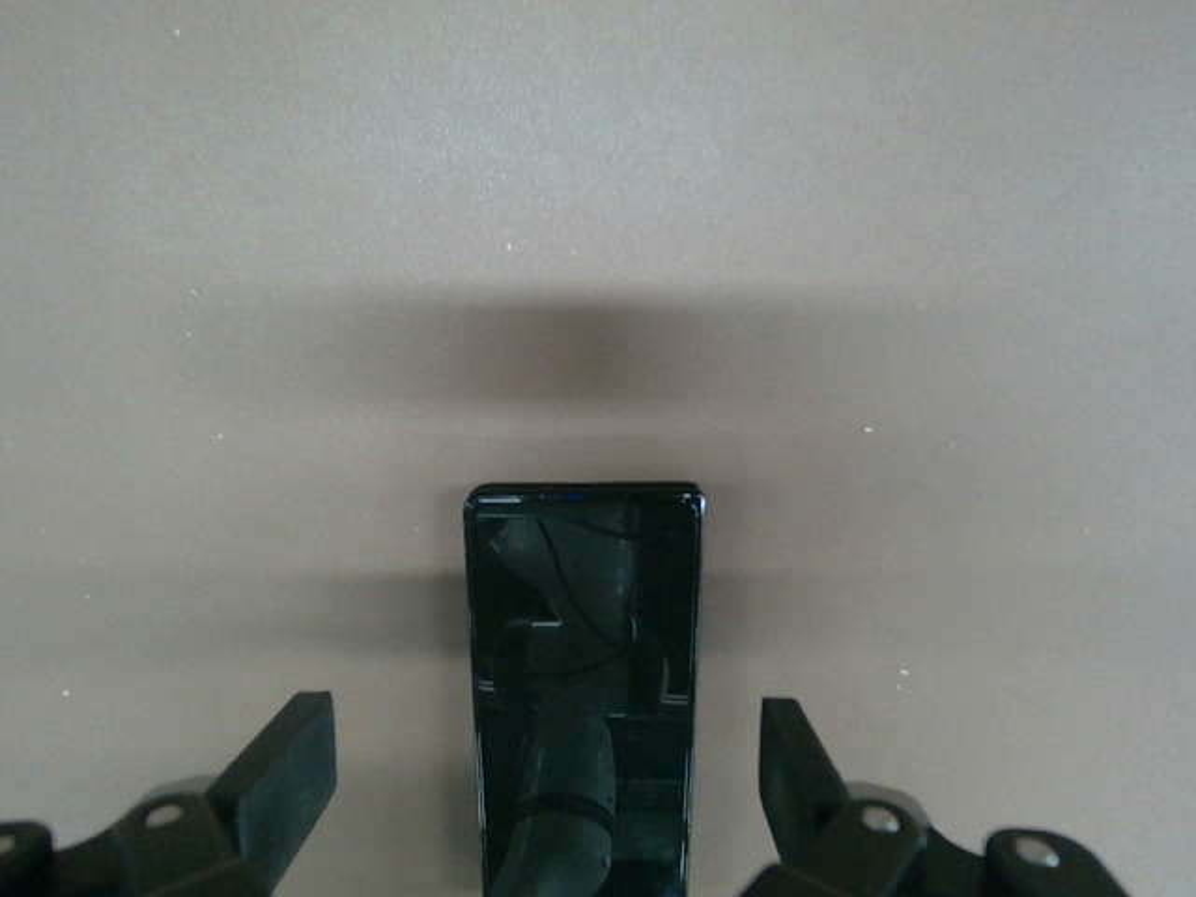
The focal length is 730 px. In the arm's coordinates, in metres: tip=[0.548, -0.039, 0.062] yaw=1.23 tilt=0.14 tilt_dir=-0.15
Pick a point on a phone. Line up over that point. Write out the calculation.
Phone: pixel (583, 570)
Going straight down, the gripper lands at: (559, 603)
Gap right in the picture ~ 0.008 m
Gap up in the picture ~ 0.011 m
Picture right, in the arm's axes = (cos(yaw), sin(yaw)) = (cos(1.23), sin(1.23)) = (0.334, 0.942)
Picture up, in the arm's axes = (-sin(yaw), cos(yaw)) = (-0.942, 0.334)
Move = gap right * picture right + gap up * picture up = 0.008 * (0.334, 0.942) + 0.011 * (-0.942, 0.334) = (-0.008, 0.011) m
New position = tip + move = (0.548, -0.039) + (-0.008, 0.011) = (0.540, -0.028) m
Length of the move = sqrt((-0.008)**2 + 0.011**2) = 0.014 m
Lined up to begin with (within 0.02 m)? 0.014 < 0.02, so yes
